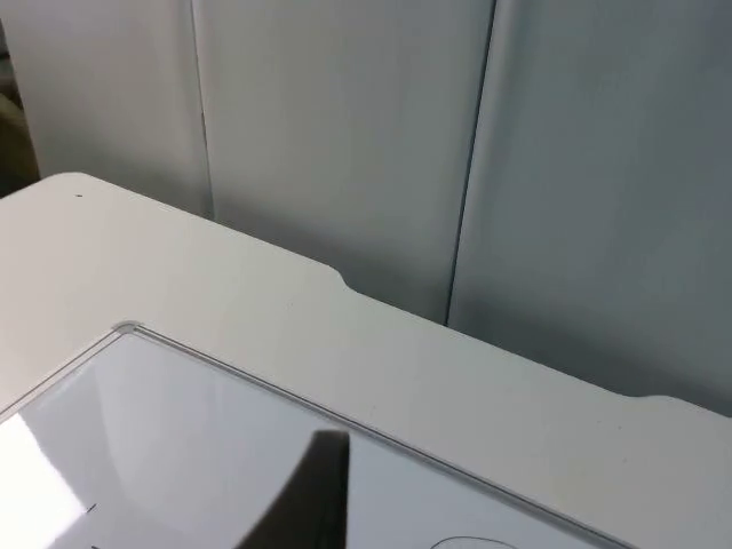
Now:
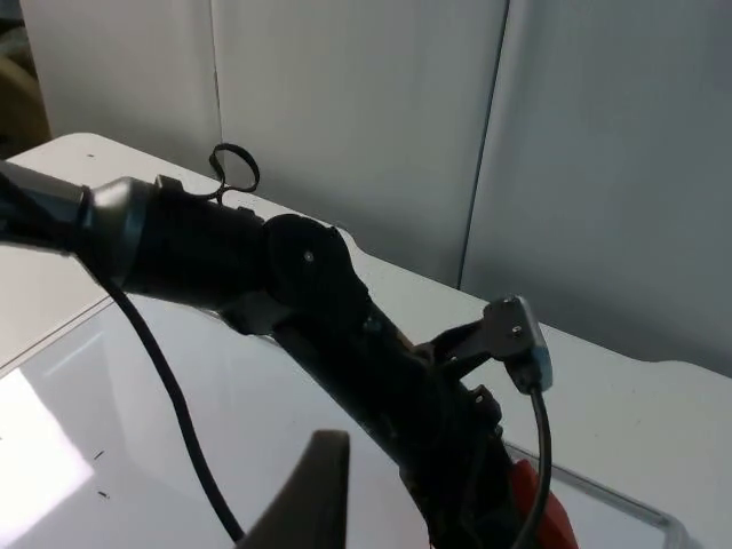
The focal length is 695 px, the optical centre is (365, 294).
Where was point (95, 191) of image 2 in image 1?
moved
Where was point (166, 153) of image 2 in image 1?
[154, 191]
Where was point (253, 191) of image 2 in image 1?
[242, 228]
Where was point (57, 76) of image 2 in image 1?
[47, 115]
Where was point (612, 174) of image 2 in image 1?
[591, 215]
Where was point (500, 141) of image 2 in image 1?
[483, 182]
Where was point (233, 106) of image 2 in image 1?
[222, 147]
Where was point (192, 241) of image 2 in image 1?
moved
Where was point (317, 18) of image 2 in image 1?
[303, 65]
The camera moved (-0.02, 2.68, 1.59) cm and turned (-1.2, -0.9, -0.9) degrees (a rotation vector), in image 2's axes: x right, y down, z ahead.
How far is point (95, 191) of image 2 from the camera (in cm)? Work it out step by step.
Match in image 1: it moved, so can't triangulate
Depth by eye ~ 32.2 cm
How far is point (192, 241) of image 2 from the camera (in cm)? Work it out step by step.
Match in image 1: it moved, so can't triangulate
Depth by eye ~ 32.2 cm
